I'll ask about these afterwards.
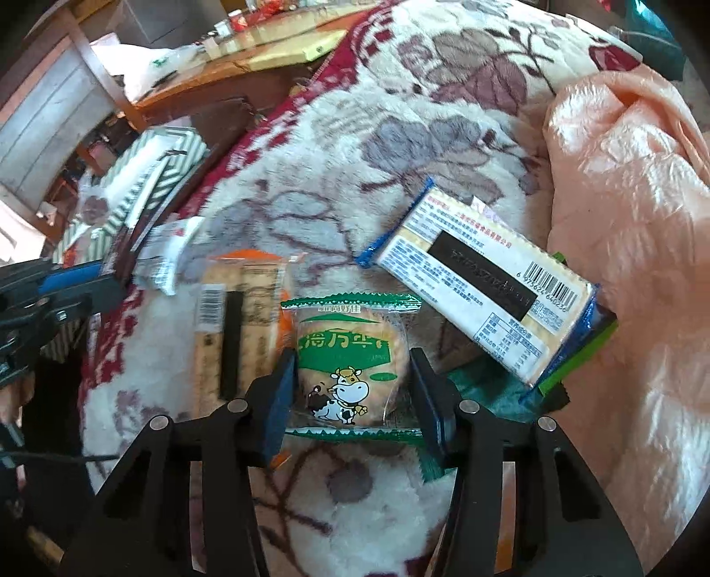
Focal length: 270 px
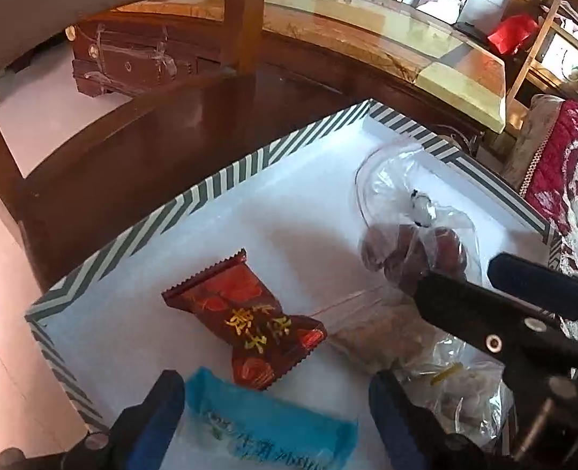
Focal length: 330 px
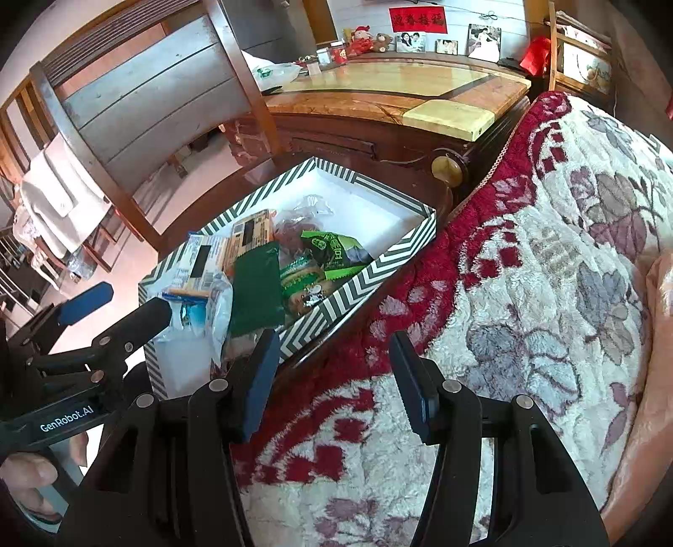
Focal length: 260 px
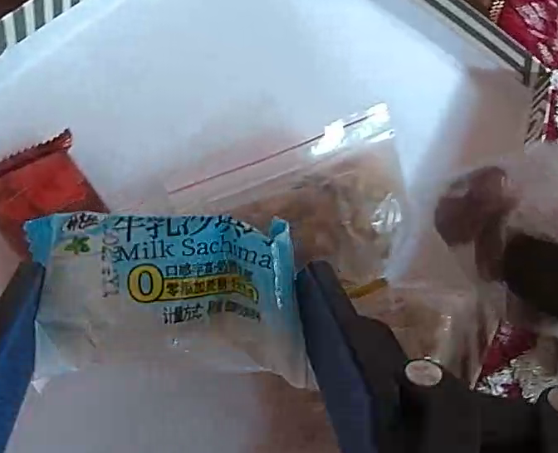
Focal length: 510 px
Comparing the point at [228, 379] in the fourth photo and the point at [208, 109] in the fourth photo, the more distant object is the point at [208, 109] in the fourth photo.
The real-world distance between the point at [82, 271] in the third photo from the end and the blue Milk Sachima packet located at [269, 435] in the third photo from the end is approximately 119mm.
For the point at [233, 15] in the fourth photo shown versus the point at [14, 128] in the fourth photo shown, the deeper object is the point at [233, 15] in the fourth photo shown.
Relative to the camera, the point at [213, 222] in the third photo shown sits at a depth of 328mm.
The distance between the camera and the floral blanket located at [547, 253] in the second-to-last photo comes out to 224mm.
